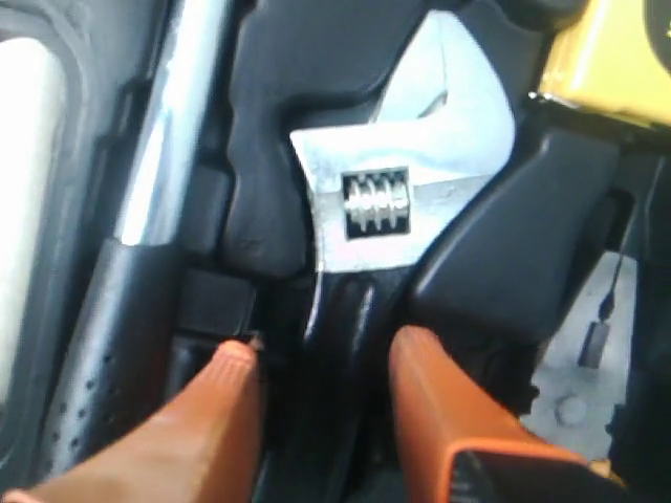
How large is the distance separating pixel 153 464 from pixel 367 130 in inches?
2.67

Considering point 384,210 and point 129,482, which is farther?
point 384,210

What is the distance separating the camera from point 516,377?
120 mm

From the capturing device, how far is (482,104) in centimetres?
10.8

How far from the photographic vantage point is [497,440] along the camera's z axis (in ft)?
0.247

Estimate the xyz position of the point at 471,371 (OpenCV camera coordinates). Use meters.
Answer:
(0.032, 0.033, 0.120)

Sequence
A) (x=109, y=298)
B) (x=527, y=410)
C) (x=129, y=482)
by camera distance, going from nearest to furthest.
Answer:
(x=129, y=482), (x=109, y=298), (x=527, y=410)

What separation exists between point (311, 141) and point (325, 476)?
7.3 cm

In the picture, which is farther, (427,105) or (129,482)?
(427,105)

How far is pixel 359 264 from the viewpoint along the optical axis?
10.6 cm

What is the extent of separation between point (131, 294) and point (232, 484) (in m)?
0.037

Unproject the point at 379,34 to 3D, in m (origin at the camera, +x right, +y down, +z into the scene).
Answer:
(0.009, -0.039, 0.102)

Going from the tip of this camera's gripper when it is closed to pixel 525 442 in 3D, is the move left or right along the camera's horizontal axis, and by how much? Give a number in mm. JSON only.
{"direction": "right", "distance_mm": 28}

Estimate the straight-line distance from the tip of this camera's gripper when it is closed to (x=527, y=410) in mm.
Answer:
47

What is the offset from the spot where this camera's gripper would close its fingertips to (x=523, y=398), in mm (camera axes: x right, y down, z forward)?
(45, 8, 2)

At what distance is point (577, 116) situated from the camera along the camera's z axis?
0.356 feet

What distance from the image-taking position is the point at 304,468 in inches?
4.45

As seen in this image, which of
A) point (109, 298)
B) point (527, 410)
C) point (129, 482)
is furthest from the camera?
point (527, 410)

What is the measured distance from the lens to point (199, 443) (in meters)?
0.072

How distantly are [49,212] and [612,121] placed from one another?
113 millimetres

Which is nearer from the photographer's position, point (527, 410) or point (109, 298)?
point (109, 298)

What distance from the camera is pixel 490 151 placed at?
0.107 metres

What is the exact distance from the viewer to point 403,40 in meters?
0.103

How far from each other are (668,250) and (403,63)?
73 millimetres

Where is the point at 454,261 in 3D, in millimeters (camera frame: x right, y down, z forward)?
(25, 6, 107)

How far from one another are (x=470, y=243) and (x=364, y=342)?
30 millimetres
